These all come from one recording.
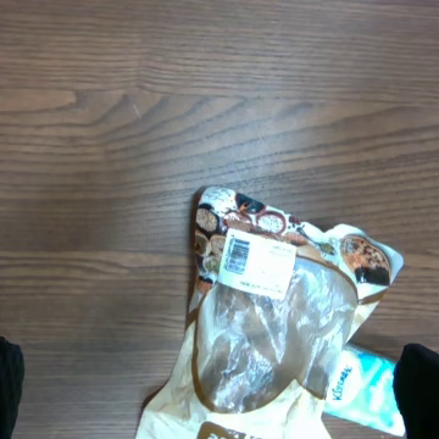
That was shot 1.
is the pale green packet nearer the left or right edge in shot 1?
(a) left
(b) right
(b) right

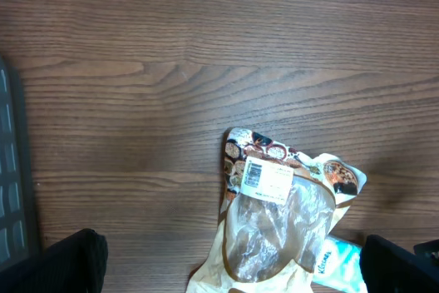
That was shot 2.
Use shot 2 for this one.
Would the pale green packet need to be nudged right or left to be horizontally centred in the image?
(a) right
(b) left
(b) left

